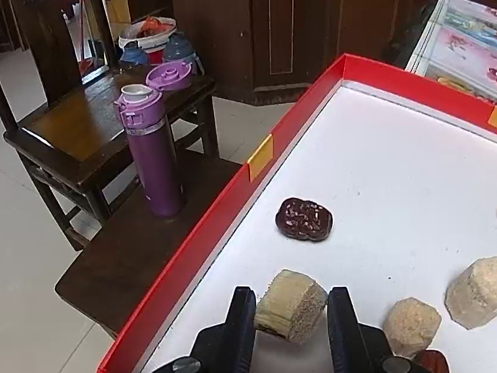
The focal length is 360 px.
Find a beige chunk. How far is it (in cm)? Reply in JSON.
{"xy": [290, 313], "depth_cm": 11.0}
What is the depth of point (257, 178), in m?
0.181
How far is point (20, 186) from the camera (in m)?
1.238
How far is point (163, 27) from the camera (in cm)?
148.5
